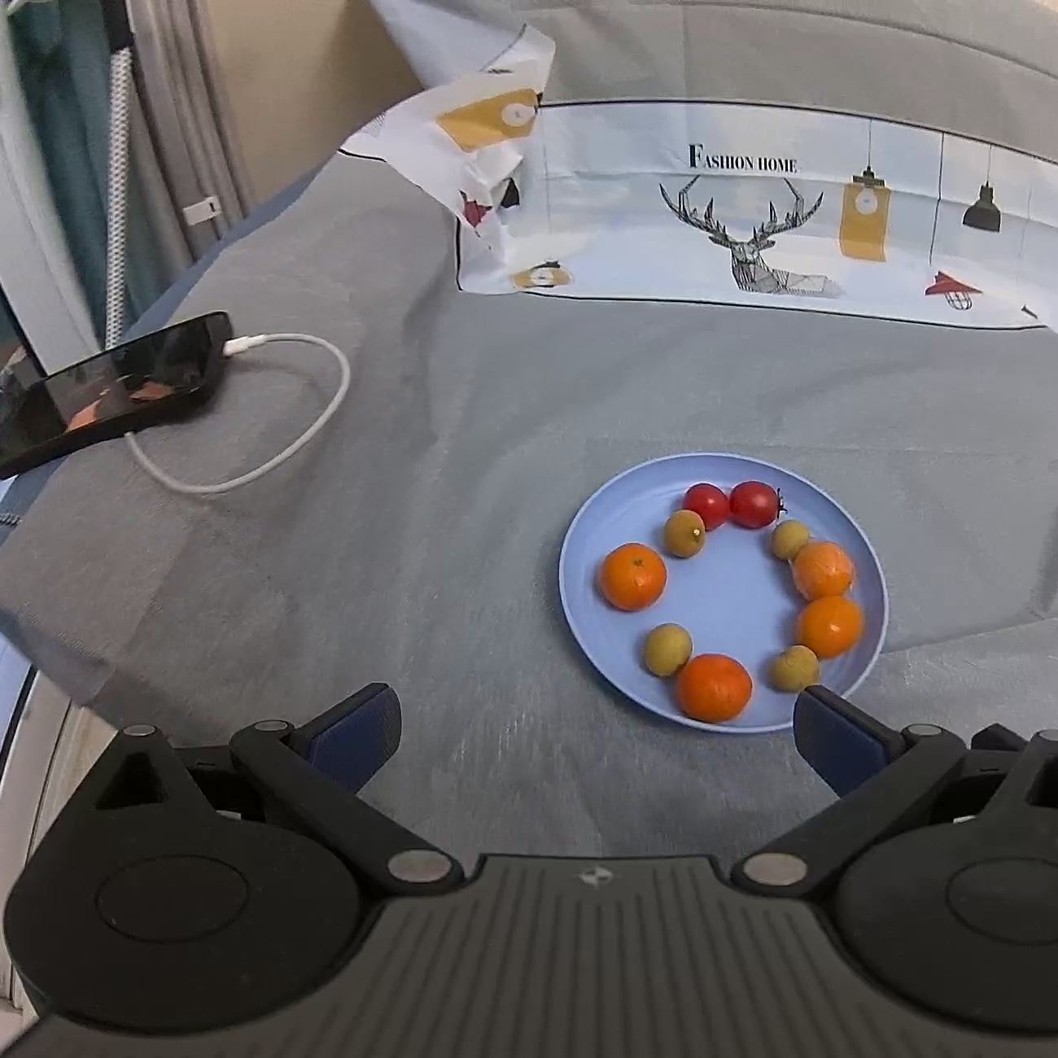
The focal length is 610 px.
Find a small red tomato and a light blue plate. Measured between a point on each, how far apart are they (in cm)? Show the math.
Small red tomato: at (756, 504), depth ≈ 37.3 cm
Light blue plate: at (733, 596), depth ≈ 35.3 cm
Offset in the image plane ≈ 5.9 cm
Depth offset = 37.3 − 35.3 = 2.0 cm
Straight-line distance = √(offset in the image plane² + depth offset²) = √(5.9² + 2.0²) = 6.2 cm
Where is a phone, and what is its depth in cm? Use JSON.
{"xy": [159, 376], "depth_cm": 23.2}
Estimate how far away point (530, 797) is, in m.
0.29
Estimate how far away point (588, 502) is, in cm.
36.9
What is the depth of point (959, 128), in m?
0.49
